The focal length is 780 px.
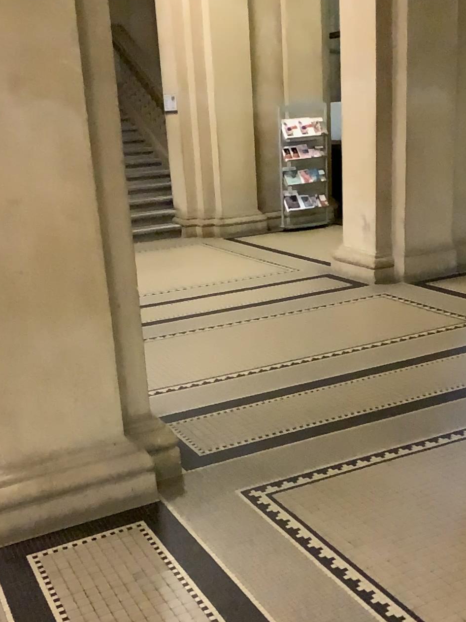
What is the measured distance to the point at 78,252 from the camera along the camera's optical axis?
3.09 meters

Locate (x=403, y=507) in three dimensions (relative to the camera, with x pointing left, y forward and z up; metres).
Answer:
(-0.69, 3.13, -0.80)

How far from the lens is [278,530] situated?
303cm

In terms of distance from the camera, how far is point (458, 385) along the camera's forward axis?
14.5ft

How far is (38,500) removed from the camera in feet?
10.3

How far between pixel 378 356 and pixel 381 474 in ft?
5.26

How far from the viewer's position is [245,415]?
4191mm

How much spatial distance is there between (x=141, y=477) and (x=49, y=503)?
39 centimetres

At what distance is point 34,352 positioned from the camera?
3.09 m

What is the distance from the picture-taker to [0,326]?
9.86 ft

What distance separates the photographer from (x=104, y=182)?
3.07m

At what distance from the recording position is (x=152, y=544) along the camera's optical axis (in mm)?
2993

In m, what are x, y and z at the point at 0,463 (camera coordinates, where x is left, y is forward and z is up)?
(0.94, 3.17, -0.62)

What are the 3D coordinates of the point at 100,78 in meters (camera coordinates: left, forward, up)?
(0.51, 3.05, 0.88)
